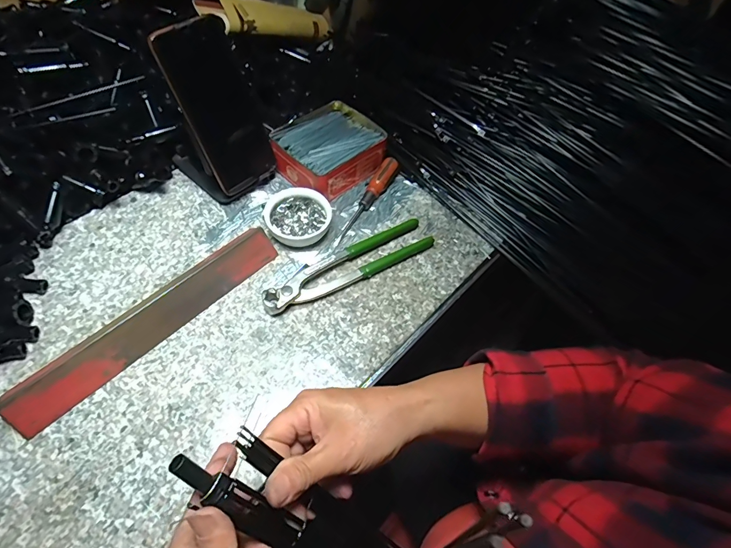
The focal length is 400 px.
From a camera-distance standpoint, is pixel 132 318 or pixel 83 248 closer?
pixel 132 318

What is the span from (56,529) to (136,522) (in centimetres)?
5.4

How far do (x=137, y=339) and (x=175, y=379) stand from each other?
52 millimetres

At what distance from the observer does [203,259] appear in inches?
16.11

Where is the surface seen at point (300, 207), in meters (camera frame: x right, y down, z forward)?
(-0.076, -0.078, 0.458)

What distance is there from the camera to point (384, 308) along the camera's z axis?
1.337 feet

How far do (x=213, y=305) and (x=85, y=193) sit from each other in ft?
0.67

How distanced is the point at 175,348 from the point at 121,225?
0.17 m

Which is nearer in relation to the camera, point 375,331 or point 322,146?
point 375,331

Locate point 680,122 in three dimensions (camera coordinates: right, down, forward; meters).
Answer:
(0.332, -0.161, 0.428)

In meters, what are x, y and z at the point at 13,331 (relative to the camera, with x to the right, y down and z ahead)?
(-0.312, 0.051, 0.341)

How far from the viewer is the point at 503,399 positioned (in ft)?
1.00

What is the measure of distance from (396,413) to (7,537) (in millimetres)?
288

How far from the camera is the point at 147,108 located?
1.516ft

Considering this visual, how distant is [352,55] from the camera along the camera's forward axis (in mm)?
577

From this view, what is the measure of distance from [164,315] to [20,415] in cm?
12.6

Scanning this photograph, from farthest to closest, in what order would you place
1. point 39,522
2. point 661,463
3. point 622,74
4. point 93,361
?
point 622,74 → point 93,361 → point 39,522 → point 661,463

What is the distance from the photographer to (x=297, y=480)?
0.25 m

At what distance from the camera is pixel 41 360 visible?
34.3cm

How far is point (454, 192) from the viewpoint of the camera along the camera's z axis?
49.9cm

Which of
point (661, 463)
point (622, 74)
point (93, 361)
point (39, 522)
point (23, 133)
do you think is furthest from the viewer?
point (622, 74)

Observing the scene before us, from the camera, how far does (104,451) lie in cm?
30.9

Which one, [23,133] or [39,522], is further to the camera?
[23,133]
